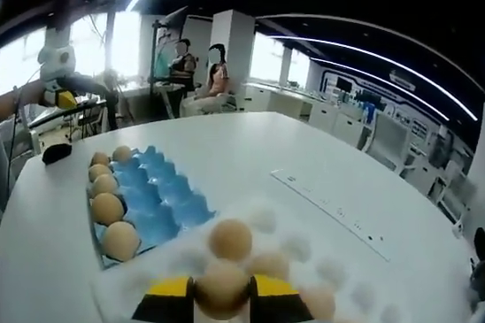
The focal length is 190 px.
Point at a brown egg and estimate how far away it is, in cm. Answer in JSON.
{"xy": [230, 242], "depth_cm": 16.9}
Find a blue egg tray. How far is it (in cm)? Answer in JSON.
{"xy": [161, 202], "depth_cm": 22.5}
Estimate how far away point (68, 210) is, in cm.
22.4
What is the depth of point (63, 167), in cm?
31.9
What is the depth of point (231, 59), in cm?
345.1
